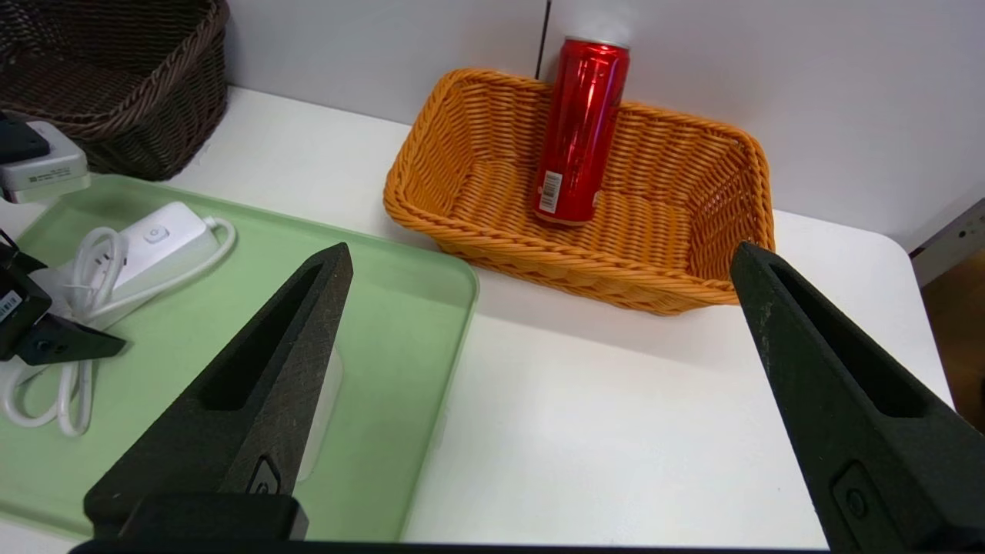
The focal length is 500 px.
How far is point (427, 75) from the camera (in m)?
0.49
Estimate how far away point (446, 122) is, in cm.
45.5
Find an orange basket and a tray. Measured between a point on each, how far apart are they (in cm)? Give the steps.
Orange basket: at (692, 191), depth ≈ 48.2 cm
Tray: at (385, 324), depth ≈ 40.7 cm
Difference across the image ≈ 30.5 cm
Depth difference = 48.2 - 40.7 = 7.5 cm
Distance = sqrt(difference across the image^2 + depth difference^2) = sqrt(30.5^2 + 7.5^2) = 31.4 cm
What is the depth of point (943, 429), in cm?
7.0
